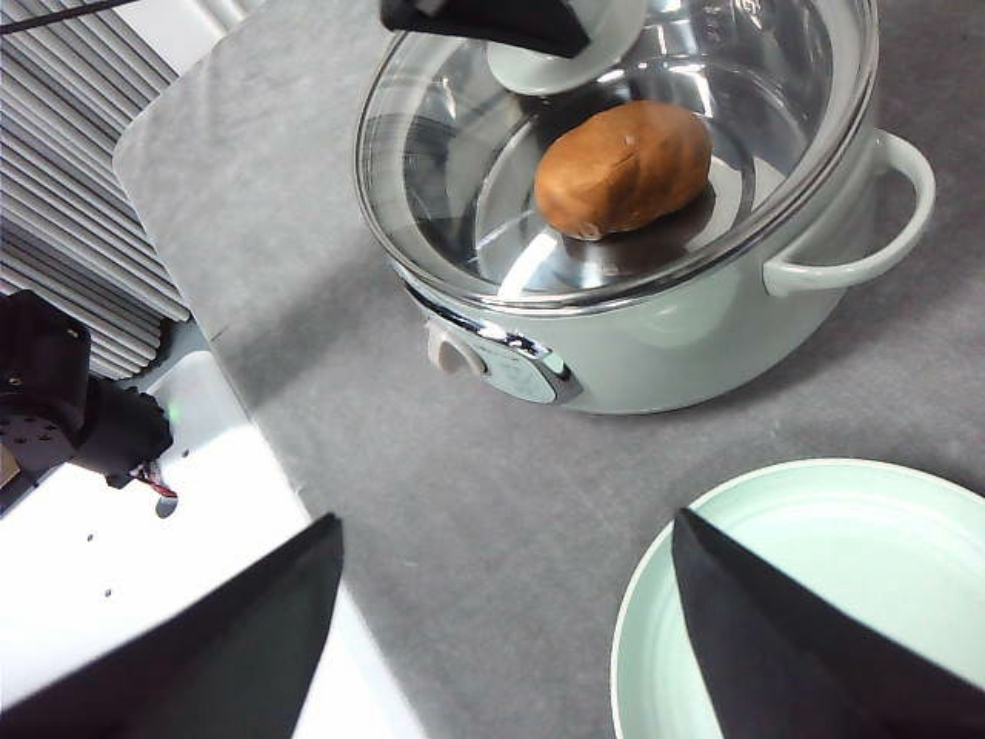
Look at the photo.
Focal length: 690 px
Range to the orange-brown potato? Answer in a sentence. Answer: The photo places the orange-brown potato at a depth of 34.3 cm.
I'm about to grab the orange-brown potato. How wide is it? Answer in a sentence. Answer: A grasp on the orange-brown potato requires a jaw opening of about 6.3 cm.
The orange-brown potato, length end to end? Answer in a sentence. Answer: Tip to tip, the orange-brown potato measures about 9.3 cm.
